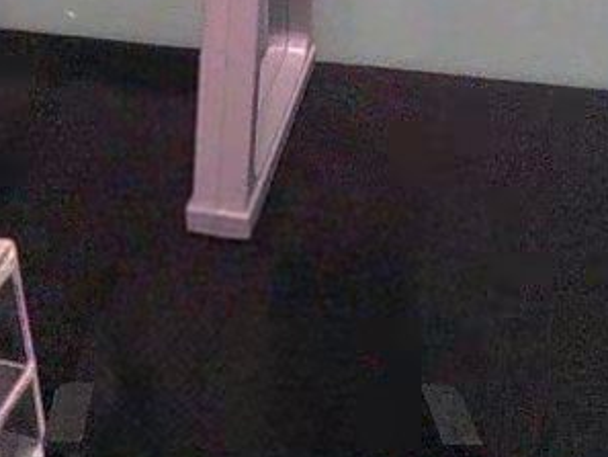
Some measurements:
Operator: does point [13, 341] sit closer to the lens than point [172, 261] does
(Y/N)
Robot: Y
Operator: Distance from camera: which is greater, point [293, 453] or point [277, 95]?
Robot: point [277, 95]
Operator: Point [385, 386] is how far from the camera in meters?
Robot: 0.255
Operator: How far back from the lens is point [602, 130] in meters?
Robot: 0.400
